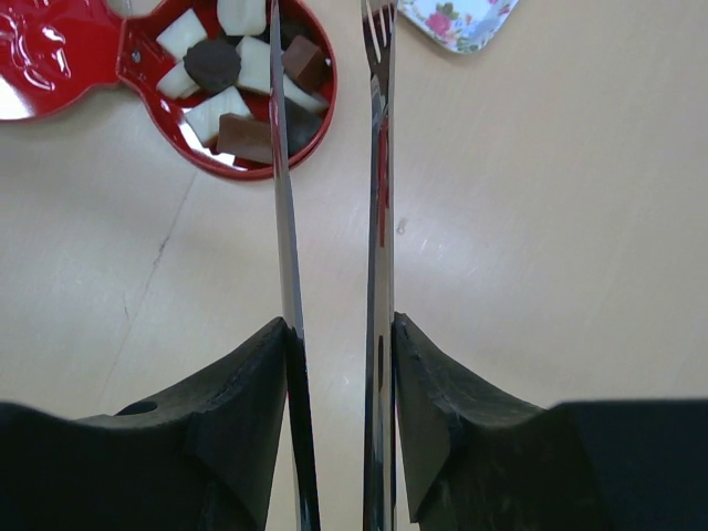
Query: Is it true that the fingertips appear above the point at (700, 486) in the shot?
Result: yes
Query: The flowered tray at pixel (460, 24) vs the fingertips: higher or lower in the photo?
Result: higher
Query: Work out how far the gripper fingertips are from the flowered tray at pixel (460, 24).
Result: approx. 24.2 cm
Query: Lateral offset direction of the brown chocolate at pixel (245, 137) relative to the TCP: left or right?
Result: left
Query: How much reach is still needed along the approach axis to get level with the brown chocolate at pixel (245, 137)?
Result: approx. 12.8 cm
